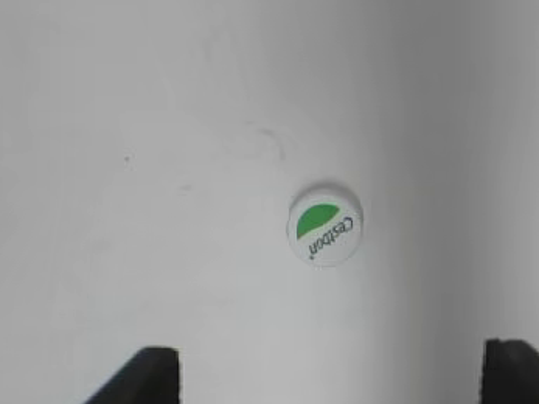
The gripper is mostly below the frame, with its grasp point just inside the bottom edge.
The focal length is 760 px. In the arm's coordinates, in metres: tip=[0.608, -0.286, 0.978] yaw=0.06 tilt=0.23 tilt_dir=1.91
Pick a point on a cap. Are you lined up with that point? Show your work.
Cap: at (323, 226)
Spot straight below the gripper: (353, 212)
Error right in the image ≈ -0.011 m
Error up in the image ≈ -0.005 m
Image right, in the arm's axes = (cos(yaw), sin(yaw)) = (cos(0.06), sin(0.06)) = (0.998, 0.060)
Image up, in the arm's axes = (-sin(yaw), cos(yaw)) = (-0.060, 0.998)
Move = error right × image right + error up × image up = -0.011 × (0.998, 0.060) + (-0.005) × (-0.060, 0.998) = (-0.011, -0.006) m
New position = tip + move = (0.608, -0.286) + (-0.011, -0.006) = (0.597, -0.292) m
Length of the move = √((-0.011)² + (-0.006)²) = 0.013 m
Lined up (within 0.02 m)? 0.013 < 0.02, so yes
